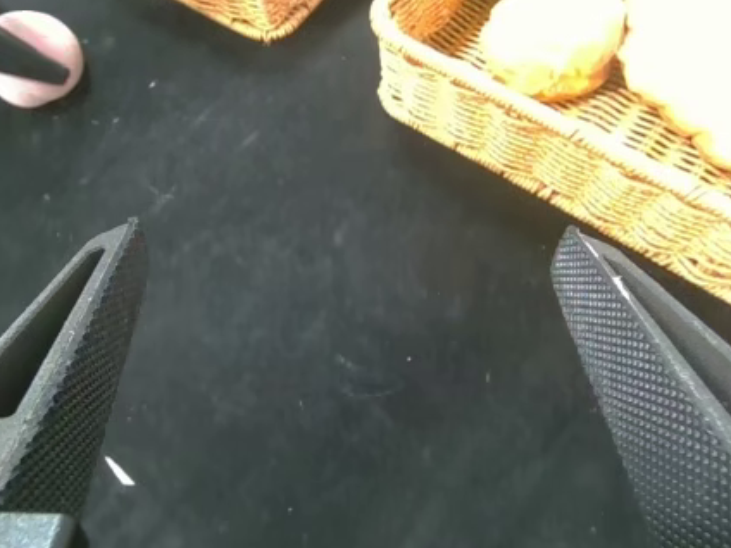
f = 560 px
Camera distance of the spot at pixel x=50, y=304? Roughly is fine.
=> I'd say 0.09 metres.
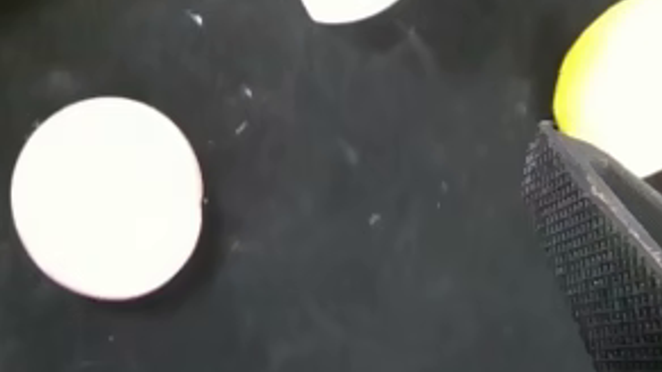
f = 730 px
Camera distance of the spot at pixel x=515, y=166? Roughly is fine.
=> I'd say 0.34 metres.
